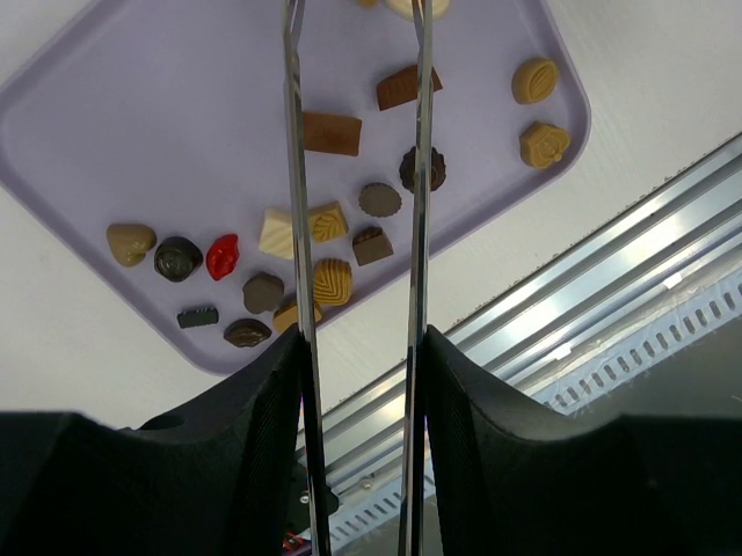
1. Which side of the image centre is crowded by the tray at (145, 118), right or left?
Left.
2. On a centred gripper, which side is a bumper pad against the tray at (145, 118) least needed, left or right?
Right.
